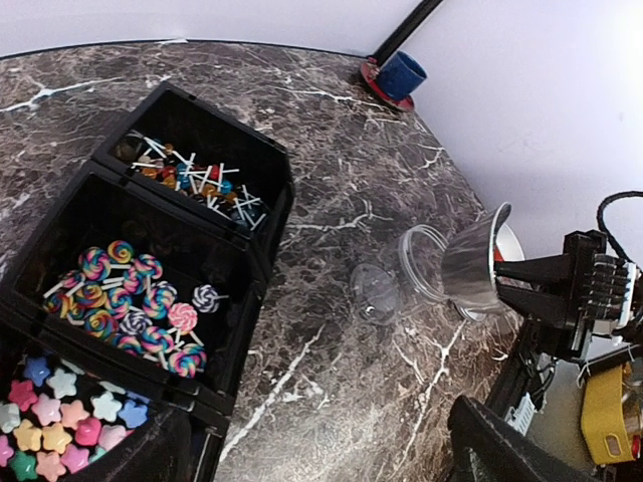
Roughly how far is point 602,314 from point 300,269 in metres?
0.29

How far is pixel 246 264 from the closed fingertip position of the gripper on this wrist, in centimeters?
18.5

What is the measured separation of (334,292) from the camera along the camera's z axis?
1.250ft

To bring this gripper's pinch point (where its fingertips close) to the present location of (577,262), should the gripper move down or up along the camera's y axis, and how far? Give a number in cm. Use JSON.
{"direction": "up", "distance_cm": 4.0}

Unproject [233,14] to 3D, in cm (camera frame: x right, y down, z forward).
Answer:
(-13.4, -38.4, 48.4)

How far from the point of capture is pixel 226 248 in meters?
0.25

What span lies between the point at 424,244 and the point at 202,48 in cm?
43.7

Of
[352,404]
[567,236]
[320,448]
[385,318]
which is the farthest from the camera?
[385,318]

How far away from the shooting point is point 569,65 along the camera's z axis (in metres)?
0.54

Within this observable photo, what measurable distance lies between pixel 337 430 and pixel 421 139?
24.11 inches

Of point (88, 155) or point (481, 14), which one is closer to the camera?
point (88, 155)

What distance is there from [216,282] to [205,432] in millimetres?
134

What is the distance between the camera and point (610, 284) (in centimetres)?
13.4

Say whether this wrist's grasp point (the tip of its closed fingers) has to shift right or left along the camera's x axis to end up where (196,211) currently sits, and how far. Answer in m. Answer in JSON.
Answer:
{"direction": "left", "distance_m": 0.088}

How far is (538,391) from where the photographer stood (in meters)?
0.52

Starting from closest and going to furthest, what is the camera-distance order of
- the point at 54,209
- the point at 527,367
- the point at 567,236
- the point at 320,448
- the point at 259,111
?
the point at 54,209 → the point at 567,236 → the point at 320,448 → the point at 259,111 → the point at 527,367

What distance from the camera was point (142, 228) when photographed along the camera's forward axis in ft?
0.83

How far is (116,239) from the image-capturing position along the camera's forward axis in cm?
27.2

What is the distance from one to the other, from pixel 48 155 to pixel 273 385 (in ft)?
1.03

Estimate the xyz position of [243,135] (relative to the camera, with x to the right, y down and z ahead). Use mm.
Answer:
(-67, -103, 315)

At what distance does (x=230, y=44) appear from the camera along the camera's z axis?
20.02 inches

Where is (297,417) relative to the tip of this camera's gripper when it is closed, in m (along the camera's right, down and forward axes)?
(-0.017, 0.106, 0.197)

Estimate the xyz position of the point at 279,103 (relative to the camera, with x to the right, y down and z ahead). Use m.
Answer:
(-0.051, -0.210, 0.493)

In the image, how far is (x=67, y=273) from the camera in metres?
0.23

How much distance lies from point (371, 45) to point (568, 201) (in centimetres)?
61.6

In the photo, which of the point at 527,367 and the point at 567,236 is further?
the point at 527,367
